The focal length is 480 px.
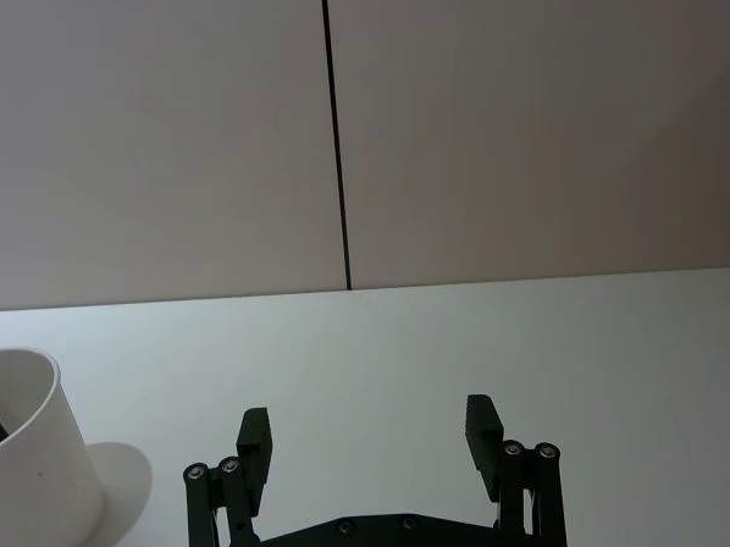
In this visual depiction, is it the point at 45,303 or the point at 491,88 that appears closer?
the point at 491,88

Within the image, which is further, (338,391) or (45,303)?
(45,303)

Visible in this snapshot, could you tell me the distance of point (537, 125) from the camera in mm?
403

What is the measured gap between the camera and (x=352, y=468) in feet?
1.11

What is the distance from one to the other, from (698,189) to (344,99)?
0.33 m

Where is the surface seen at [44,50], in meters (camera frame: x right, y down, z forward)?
(-0.249, -0.173, 0.367)

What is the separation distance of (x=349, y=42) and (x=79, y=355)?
362 mm

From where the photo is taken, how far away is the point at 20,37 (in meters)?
0.36

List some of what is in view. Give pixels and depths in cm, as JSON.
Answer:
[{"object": "pen holder", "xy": [17, 462], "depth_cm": 23.5}]

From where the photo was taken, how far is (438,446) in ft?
1.14

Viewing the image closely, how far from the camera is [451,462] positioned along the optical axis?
13.30 inches

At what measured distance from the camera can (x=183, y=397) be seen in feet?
1.28

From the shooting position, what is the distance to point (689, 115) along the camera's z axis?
0.40m

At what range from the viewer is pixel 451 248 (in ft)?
1.56

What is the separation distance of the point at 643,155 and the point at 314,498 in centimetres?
38.8

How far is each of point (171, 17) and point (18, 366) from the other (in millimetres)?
264

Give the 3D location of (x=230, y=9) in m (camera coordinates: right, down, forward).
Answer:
(-0.099, -0.195, 0.351)

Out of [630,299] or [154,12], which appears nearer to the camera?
[154,12]
